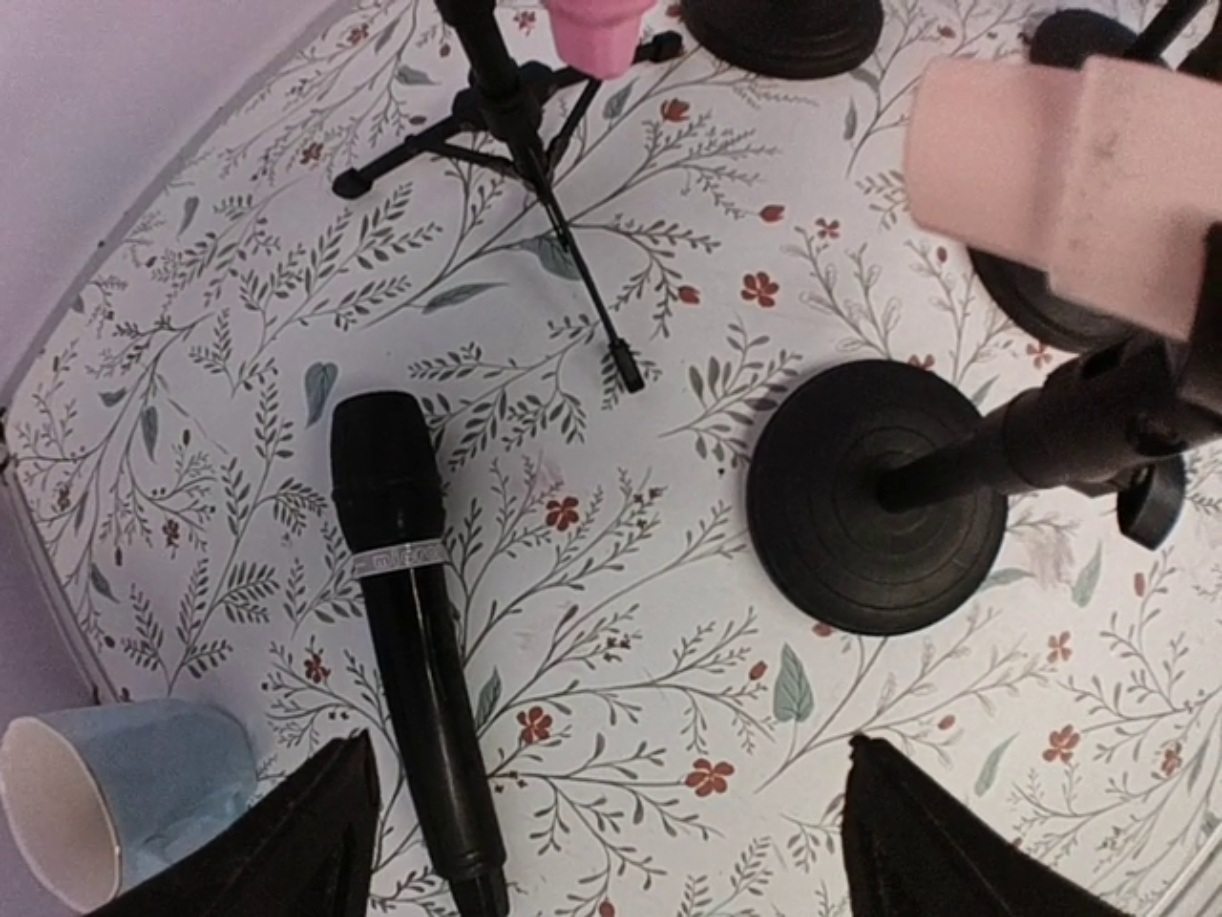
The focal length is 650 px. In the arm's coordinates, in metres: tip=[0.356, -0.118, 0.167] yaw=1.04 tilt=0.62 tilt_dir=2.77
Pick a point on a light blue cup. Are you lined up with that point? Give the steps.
Light blue cup: at (111, 791)
Going straight down, the gripper lands at: (654, 644)
Offset right in the picture ~ -0.186 m
Offset up in the picture ~ -0.057 m
Picture right, in the arm's axes = (cos(yaw), sin(yaw)) = (cos(1.04), sin(1.04)) = (0.506, 0.862)
Picture up, in the arm's axes = (-sin(yaw), cos(yaw)) = (-0.862, 0.506)
Move = offset right * picture right + offset up * picture up = -0.186 * (0.506, 0.862) + (-0.057) * (-0.862, 0.506) = (-0.045, -0.189) m
Goal = tip + move = (0.356, -0.118) + (-0.045, -0.189) = (0.311, -0.307) m
Distance to move = sqrt((-0.045)**2 + (-0.189)**2) = 0.194 m
Lined up (within 0.02 m)? 0.194 >= 0.02, so no
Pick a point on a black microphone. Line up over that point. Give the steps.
Black microphone: at (384, 467)
Going straight down, the gripper lands at: (654, 644)
Offset right in the picture ~ -0.100 m
Offset up in the picture ~ 0.070 m
Picture right, in the arm's axes = (cos(yaw), sin(yaw)) = (cos(1.04), sin(1.04)) = (0.506, 0.862)
Picture up, in the arm's axes = (-sin(yaw), cos(yaw)) = (-0.862, 0.506)
Move = offset right * picture right + offset up * picture up = -0.100 * (0.506, 0.862) + 0.070 * (-0.862, 0.506) = (-0.111, -0.051) m
Goal = tip + move = (0.356, -0.118) + (-0.111, -0.051) = (0.245, -0.169) m
Distance to move = sqrt((-0.111)**2 + (-0.051)**2) = 0.122 m
Lined up already (within 0.02 m)? 0.122 >= 0.02, so no
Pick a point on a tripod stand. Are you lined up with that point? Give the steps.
Tripod stand: at (506, 96)
Going straight down, the gripper lands at: (654, 644)
Offset right in the picture ~ -0.047 m
Offset up in the picture ~ 0.200 m
Picture right, in the arm's axes = (cos(yaw), sin(yaw)) = (cos(1.04), sin(1.04)) = (0.506, 0.862)
Picture up, in the arm's axes = (-sin(yaw), cos(yaw)) = (-0.862, 0.506)
Move = offset right * picture right + offset up * picture up = -0.047 * (0.506, 0.862) + 0.200 * (-0.862, 0.506) = (-0.196, 0.061) m
Goal = tip + move = (0.356, -0.118) + (-0.196, 0.061) = (0.160, -0.057) m
Distance to move = sqrt((-0.196)**2 + 0.061**2) = 0.205 m
Lined up (within 0.02 m)? 0.205 >= 0.02, so no
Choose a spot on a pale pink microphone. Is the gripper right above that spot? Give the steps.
Pale pink microphone: at (1072, 172)
Going straight down, the gripper lands at: (654, 644)
Offset right in the picture ~ 0.055 m
Offset up in the picture ~ 0.073 m
Picture right, in the arm's axes = (cos(yaw), sin(yaw)) = (cos(1.04), sin(1.04)) = (0.506, 0.862)
Picture up, in the arm's axes = (-sin(yaw), cos(yaw)) = (-0.862, 0.506)
Move = offset right * picture right + offset up * picture up = 0.055 * (0.506, 0.862) + 0.073 * (-0.862, 0.506) = (-0.035, 0.084) m
Goal = tip + move = (0.356, -0.118) + (-0.035, 0.084) = (0.321, -0.034) m
Distance to move = sqrt((-0.035)**2 + 0.084**2) = 0.091 m
Lined up (within 0.02 m)? 0.091 >= 0.02, so no
